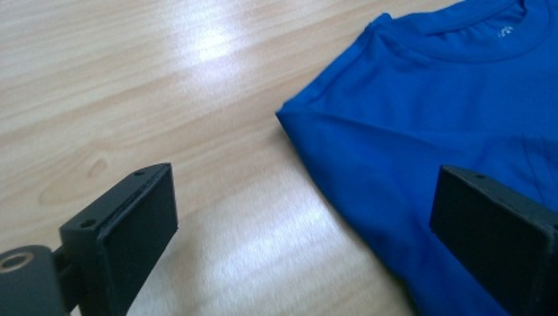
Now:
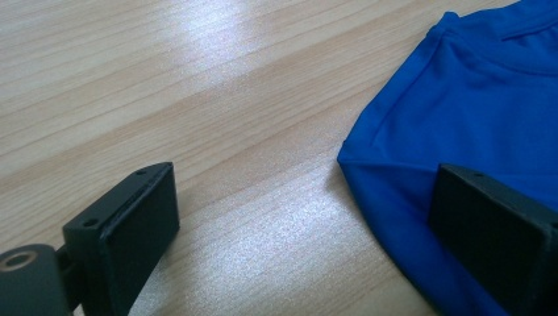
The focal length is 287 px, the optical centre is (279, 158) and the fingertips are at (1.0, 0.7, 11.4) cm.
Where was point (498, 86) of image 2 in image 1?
[419, 69]
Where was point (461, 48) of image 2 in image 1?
[388, 39]
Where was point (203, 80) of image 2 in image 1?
[185, 61]
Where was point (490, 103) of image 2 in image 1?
[411, 82]
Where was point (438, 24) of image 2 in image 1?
[374, 22]
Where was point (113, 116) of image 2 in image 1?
[104, 88]
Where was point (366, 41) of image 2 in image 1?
[317, 36]
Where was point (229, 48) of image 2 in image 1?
[213, 35]
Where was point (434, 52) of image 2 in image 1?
[368, 42]
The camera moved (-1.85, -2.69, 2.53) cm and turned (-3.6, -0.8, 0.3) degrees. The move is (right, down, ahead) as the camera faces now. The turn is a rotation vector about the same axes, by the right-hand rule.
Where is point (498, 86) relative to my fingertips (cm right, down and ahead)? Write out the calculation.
Match in image 1: (419, 69)
Lens distortion: small
With the camera's turn undone = (419, 69) rotated by (3.6, 0.8, -0.3) degrees = (427, 47)
Disparity in x = 427 - 498 = -71 px
Pixels from centre = 427 - 279 = 148 px
Depth = (focal length * move right - pixels from centre * move ahead) / disparity = (287 * (-1.85) - 148 * 2.53) / (-71) = (-530.95 - 374.44) / (-71) = -905.39 / (-71) = 12.8 cm
Right of the camera = (x - centre x) * depth / focal length = (498 - 279) * 12.8 / 287 = 9.8 cm
Down from the camera = (y - centre y) * depth / focal length = (86 - 158) * 12.8 / 287 = -3.2 cm
From the fingertips = (right, down, depth) - fingertips = (9.8, -3.2, 12.8) - (1.0, 0.7, 11.4) = (8.8, -3.9, 1.4) cm
Between the fingers? no
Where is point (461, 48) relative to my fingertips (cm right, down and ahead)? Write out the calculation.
Match in image 1: (388, 39)
Lens distortion: small
With the camera's turn undone = (388, 39) rotated by (3.6, 0.8, -0.3) degrees = (395, 16)
Disparity in x = 395 - 461 = -66 px
Pixels from centre = 395 - 279 = 116 px
Depth = (focal length * move right - pixels from centre * move ahead) / disparity = (287 * (-1.85) - 116 * 2.53) / (-66) = (-530.95 - 293.48) / (-66) = -824.43 / (-66) = 12.5 cm
Right of the camera = (x - centre x) * depth / focal length = (461 - 279) * 12.5 / 287 = 7.9 cm
Down from the camera = (y - centre y) * depth / focal length = (48 - 158) * 12.5 / 287 = -4.8 cm
From the fingertips = (right, down, depth) - fingertips = (7.9, -4.8, 12.5) - (1.0, 0.7, 11.4) = (6.9, -5.5, 1.1) cm
Between the fingers? no
